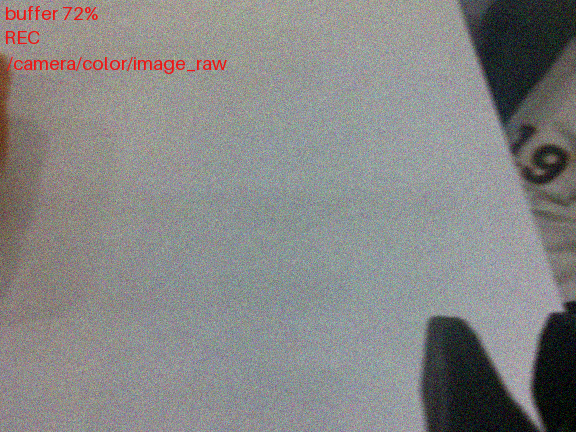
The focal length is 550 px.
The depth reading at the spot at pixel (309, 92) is 568 millimetres.
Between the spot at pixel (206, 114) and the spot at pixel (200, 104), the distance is 14 millimetres.
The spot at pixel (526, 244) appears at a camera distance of 496 millimetres.
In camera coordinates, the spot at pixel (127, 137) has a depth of 520 millimetres.
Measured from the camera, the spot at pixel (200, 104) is 548 millimetres away.
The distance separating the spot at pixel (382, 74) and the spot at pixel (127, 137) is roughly 274 millimetres.
